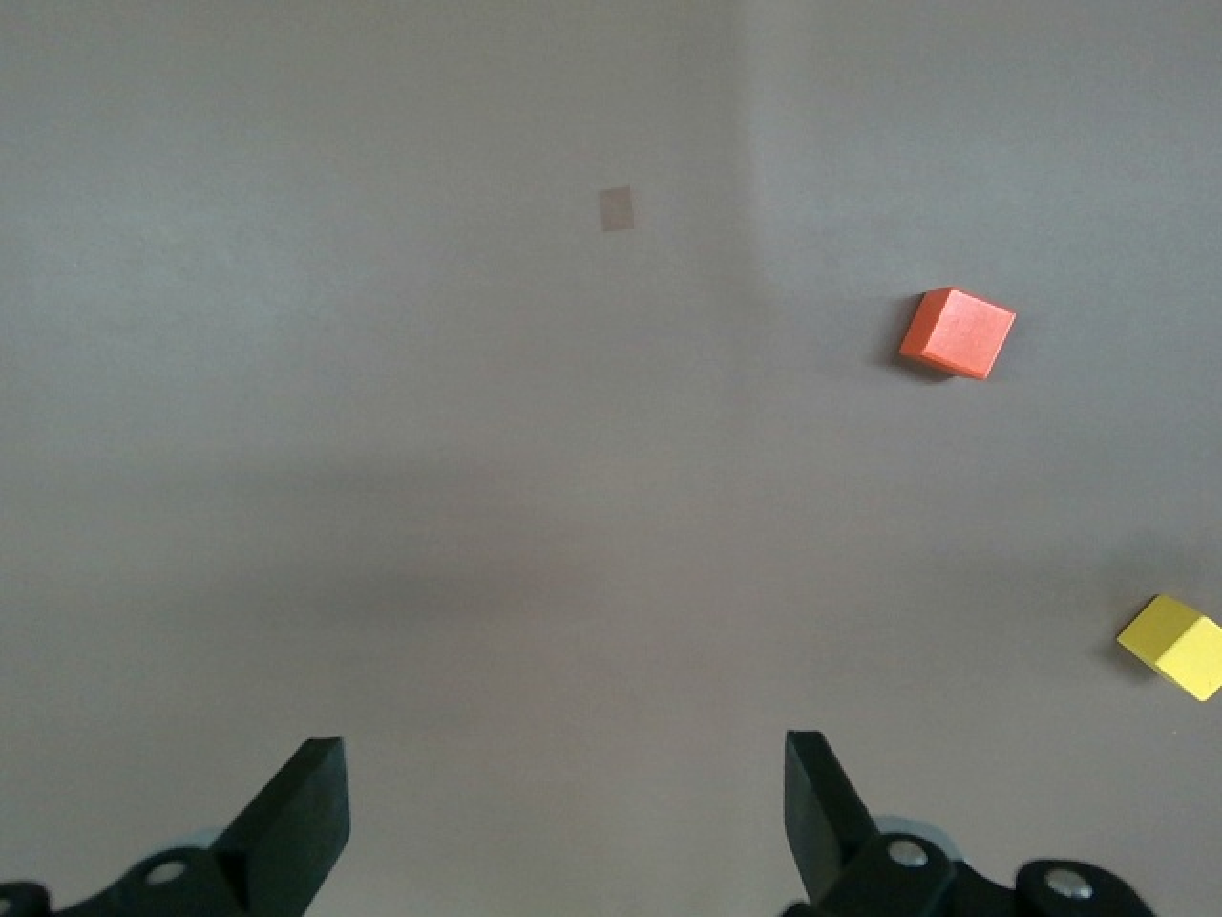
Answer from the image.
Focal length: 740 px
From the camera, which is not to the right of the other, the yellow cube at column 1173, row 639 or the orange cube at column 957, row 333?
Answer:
The orange cube
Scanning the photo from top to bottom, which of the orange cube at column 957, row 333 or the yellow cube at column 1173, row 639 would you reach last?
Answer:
The yellow cube
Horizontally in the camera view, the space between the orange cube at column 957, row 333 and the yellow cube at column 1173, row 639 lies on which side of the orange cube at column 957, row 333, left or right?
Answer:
Right
